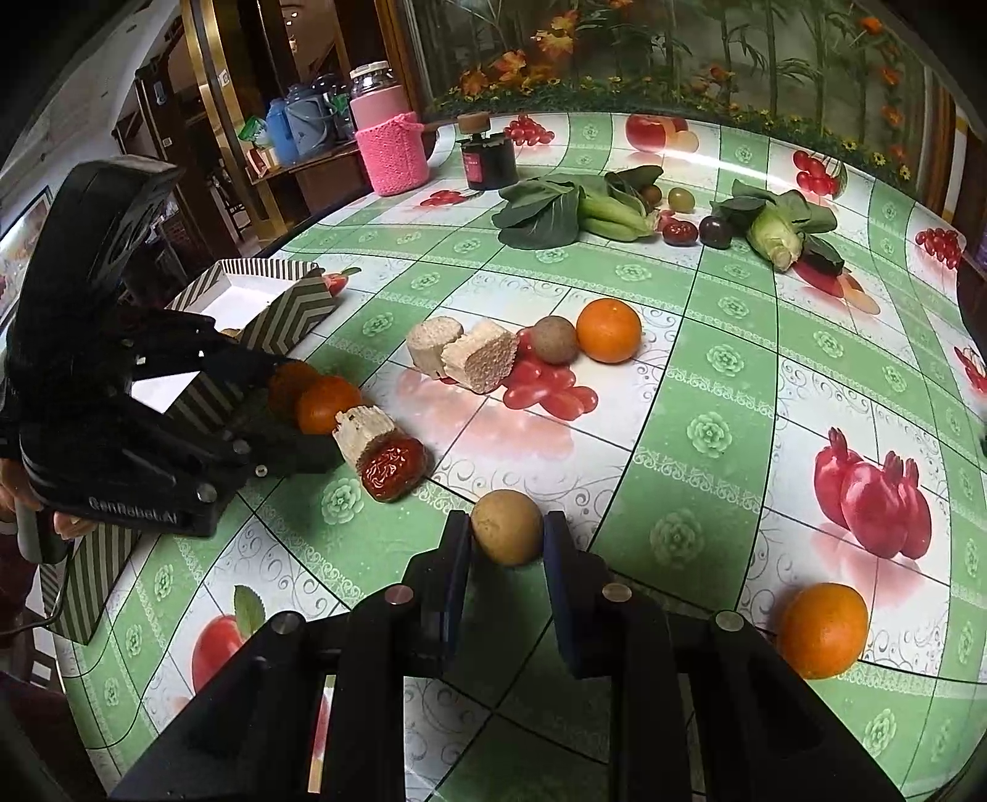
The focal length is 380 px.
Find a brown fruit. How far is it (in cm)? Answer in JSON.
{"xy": [506, 527], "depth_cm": 10.9}
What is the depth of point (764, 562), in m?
0.107
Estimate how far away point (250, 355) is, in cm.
16.1
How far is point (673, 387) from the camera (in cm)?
15.9
